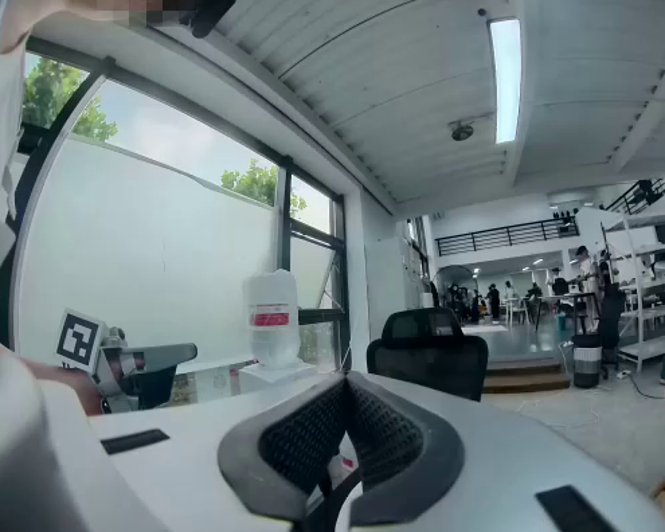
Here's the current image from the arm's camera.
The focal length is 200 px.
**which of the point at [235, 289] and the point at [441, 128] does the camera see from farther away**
point at [441, 128]

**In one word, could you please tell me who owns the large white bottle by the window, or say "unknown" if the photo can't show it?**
Unknown

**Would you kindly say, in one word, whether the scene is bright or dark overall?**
Bright

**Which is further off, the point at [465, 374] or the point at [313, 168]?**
point at [313, 168]

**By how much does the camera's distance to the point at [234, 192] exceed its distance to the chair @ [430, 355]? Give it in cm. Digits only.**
68

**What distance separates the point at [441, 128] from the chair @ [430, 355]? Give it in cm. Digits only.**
218

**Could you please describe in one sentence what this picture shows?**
It is a wide-angle view of a bright indoor workspace with a black mesh-backed office chair, large windows on the left, metal shelving on the right and people in the background.

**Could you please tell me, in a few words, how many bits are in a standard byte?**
Eight bits

